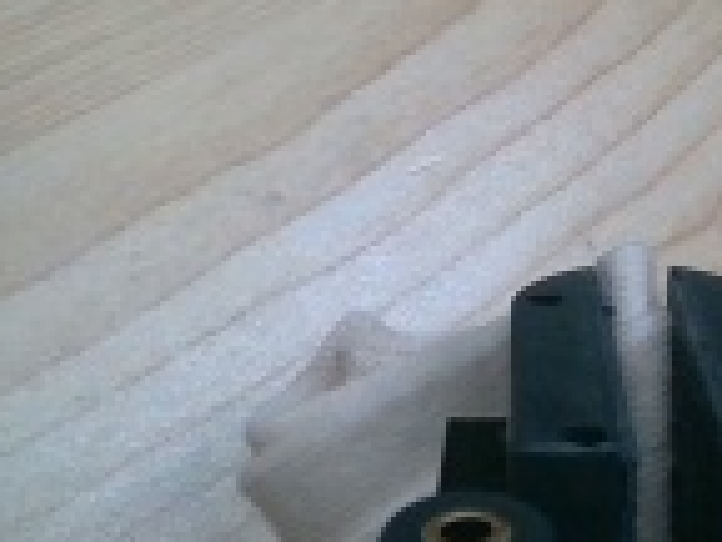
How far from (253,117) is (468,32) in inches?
1.58

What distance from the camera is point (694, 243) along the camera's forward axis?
160 mm

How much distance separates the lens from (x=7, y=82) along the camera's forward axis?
161 mm

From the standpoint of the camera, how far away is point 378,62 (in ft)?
0.565

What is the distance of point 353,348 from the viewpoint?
5.41 inches

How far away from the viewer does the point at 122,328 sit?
0.465 ft

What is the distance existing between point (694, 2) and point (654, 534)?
0.128 m

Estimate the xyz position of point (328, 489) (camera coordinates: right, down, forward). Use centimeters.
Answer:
(-0.3, 2.1, 10.4)

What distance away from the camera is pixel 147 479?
13.1 cm

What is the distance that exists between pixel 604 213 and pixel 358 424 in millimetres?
72

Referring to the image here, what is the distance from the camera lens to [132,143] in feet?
0.519

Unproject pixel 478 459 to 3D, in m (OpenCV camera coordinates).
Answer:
(0.010, 0.015, 0.086)

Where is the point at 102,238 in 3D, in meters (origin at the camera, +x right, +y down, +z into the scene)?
(-0.033, -0.004, 0.149)

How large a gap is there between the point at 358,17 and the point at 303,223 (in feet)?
0.138

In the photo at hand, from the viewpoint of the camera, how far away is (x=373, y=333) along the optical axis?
139 millimetres

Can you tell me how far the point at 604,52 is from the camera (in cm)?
18.0

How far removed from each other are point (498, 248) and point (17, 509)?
0.071 m

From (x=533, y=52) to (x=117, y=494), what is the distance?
0.316 ft
